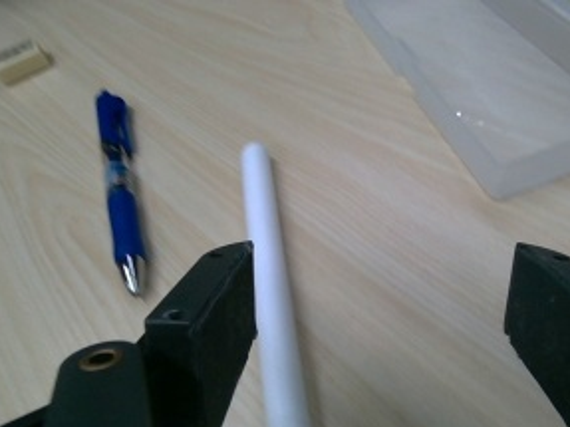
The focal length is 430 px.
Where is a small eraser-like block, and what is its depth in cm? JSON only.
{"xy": [22, 60], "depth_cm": 28.0}
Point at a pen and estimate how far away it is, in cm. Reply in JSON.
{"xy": [112, 112], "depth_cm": 22.8}
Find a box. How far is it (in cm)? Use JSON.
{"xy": [551, 80], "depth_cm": 20.0}
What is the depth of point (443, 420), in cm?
12.4
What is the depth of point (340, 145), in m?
0.197
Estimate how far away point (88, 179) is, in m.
0.213
